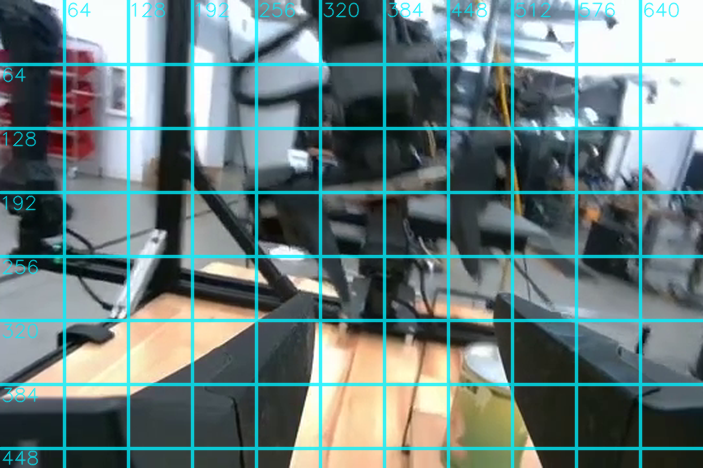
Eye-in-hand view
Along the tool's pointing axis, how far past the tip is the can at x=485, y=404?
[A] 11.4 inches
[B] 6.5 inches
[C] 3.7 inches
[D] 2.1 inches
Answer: [B] 6.5 inches
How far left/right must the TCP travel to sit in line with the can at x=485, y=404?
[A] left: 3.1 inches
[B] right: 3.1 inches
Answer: [B] right: 3.1 inches
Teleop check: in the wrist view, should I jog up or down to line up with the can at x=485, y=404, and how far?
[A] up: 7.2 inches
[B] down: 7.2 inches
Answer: [B] down: 7.2 inches
